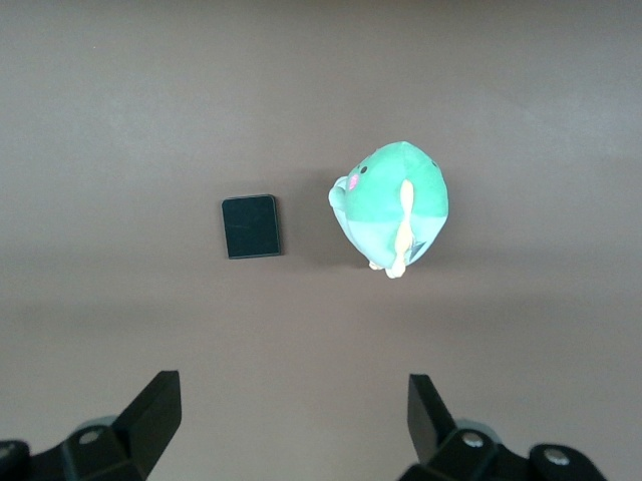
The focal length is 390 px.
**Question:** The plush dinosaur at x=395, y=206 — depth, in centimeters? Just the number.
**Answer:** 35.5

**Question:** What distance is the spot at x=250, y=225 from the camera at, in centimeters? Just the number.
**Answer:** 53.6

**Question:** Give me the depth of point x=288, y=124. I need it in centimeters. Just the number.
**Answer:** 51.9

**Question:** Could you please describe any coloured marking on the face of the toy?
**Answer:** The toy has a pink spot on its cheek.

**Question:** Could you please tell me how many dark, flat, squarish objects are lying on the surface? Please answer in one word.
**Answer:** One

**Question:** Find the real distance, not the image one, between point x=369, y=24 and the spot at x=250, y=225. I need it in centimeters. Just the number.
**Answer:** 30.7

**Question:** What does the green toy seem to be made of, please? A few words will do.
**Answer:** Soft plush fabric

